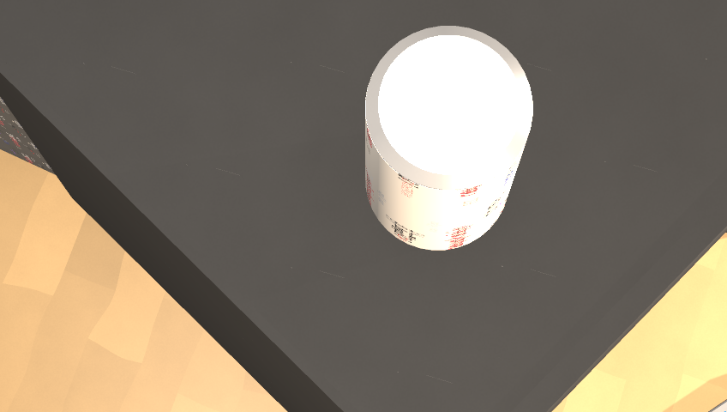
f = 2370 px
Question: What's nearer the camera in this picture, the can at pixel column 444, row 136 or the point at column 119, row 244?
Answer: The can at pixel column 444, row 136

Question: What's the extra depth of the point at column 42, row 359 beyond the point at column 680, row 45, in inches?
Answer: 14.7 inches

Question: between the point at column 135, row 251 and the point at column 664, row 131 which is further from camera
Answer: The point at column 135, row 251

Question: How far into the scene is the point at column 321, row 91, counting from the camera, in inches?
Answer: 34.8 inches

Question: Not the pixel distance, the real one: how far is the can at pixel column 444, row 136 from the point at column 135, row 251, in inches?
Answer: 18.0 inches

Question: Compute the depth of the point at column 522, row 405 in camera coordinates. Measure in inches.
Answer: 34.0 inches

